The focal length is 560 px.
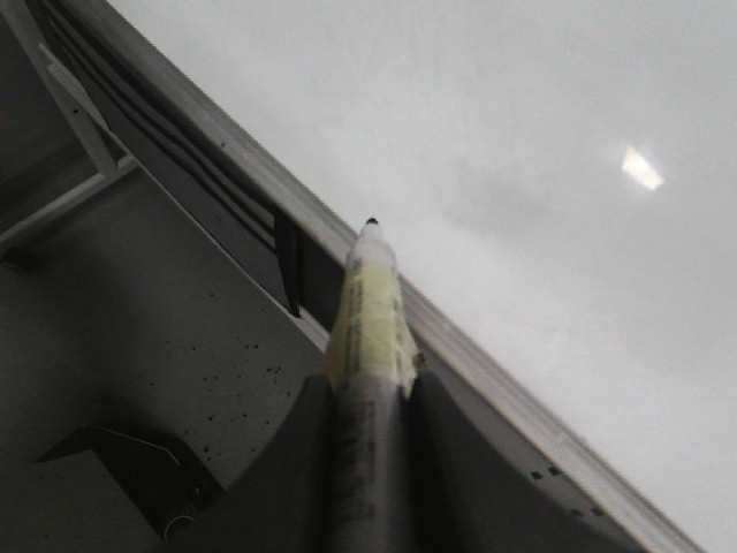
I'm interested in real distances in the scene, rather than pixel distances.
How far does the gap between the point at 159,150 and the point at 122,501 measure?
51.8 centimetres

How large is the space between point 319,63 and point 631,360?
0.666ft

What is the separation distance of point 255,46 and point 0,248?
3.581 feet

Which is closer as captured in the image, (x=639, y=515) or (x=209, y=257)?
(x=639, y=515)

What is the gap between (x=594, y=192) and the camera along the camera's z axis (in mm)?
234

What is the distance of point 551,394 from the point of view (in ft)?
0.863

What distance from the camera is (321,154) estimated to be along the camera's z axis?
29.8 centimetres

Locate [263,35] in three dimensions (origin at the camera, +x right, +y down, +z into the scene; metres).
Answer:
(-0.058, -0.122, 0.301)

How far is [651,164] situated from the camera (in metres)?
0.221

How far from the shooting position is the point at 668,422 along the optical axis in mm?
239

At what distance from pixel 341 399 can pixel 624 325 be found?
172 mm

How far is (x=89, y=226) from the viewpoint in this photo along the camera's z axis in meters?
1.225

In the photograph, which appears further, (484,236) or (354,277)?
(484,236)

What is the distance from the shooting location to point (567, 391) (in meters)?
0.259

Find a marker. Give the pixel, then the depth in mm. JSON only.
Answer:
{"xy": [369, 310], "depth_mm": 131}

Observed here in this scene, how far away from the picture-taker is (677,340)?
0.230 meters

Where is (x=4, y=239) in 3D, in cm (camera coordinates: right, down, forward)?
(-73.9, -5.1, 113.9)

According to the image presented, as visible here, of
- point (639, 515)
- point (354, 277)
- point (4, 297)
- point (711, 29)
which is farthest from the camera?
point (4, 297)
